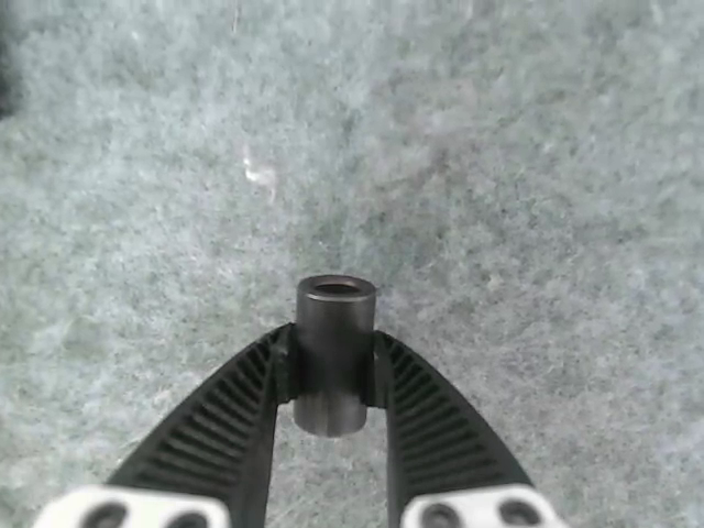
Where along the depth axis is pixel 591,267, counting from the camera (centimetres)?
13 centimetres
Let me check the distance from the dark sleeve at 336,352 to pixel 498,129. Report lengths in centimetres.
7 centimetres
I need to know which of the dark sleeve at 336,352 and pixel 33,260 is farther from the camera.
pixel 33,260
depth of pixel 175,102
Report lengths in centimetres.
13 centimetres
